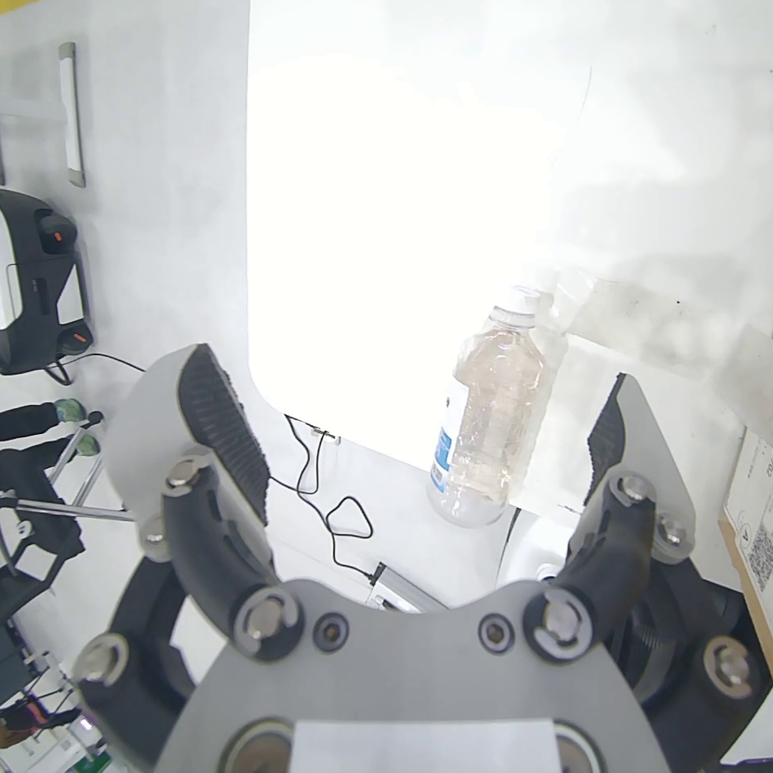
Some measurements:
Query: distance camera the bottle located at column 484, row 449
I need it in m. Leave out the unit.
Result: 0.281
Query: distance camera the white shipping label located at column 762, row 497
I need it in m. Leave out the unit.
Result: 0.210
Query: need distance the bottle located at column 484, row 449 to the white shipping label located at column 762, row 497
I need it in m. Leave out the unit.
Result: 0.165
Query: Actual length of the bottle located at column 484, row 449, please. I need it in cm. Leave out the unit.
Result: 18.5
